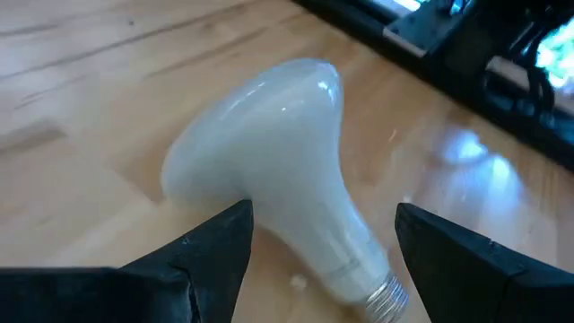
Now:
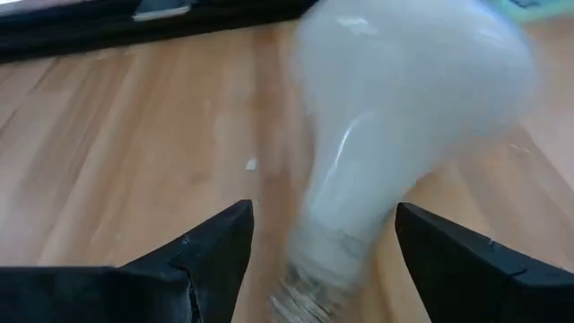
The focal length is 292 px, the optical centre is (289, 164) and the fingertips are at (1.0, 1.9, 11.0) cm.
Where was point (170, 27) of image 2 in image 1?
[395, 53]
